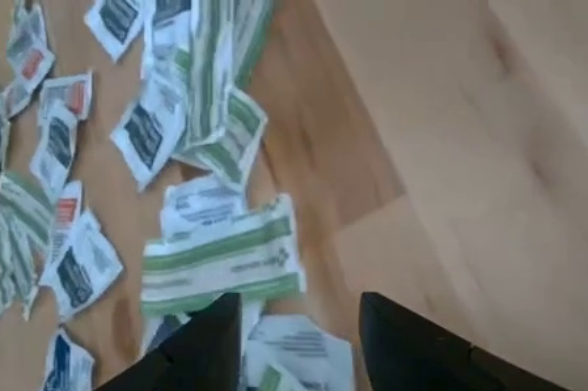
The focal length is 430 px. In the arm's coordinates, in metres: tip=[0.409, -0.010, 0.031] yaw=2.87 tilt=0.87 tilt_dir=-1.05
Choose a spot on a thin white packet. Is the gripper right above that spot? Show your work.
Thin white packet: pixel (70, 361)
Where the gripper would land: (367, 311)
Error right in the image ~ -0.175 m
Error up in the image ~ -0.024 m
Image right, in the arm's axes = (cos(yaw), sin(yaw)) = (cos(2.87), sin(2.87)) = (-0.963, 0.268)
Image up, in the arm's axes = (-sin(yaw), cos(yaw)) = (-0.268, -0.963)
Move = error right * image right + error up * image up = -0.175 * (-0.963, 0.268) + (-0.024) * (-0.268, -0.963) = (0.175, -0.024) m
New position = tip + move = (0.409, -0.010) + (0.175, -0.024) = (0.584, -0.034) m
Distance to move = sqrt(0.175**2 + (-0.024)**2) = 0.177 m
Lined up (within 0.02 m)? 0.177 >= 0.02, so no
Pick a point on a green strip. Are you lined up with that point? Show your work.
Green strip: pixel (276, 229)
Where the gripper would land: (367, 311)
Error right in the image ~ -0.031 m
Error up in the image ~ 0.030 m
Image right, in the arm's axes = (cos(yaw), sin(yaw)) = (cos(2.87), sin(2.87)) = (-0.963, 0.268)
Image up, in the arm's axes = (-sin(yaw), cos(yaw)) = (-0.268, -0.963)
Move = error right * image right + error up * image up = -0.031 * (-0.963, 0.268) + 0.030 * (-0.268, -0.963) = (0.022, -0.037) m
New position = tip + move = (0.409, -0.010) + (0.022, -0.037) = (0.431, -0.047) m
Distance to move = sqrt(0.022**2 + (-0.037)**2) = 0.043 m
Lined up (within 0.02 m)? 0.043 >= 0.02, so no
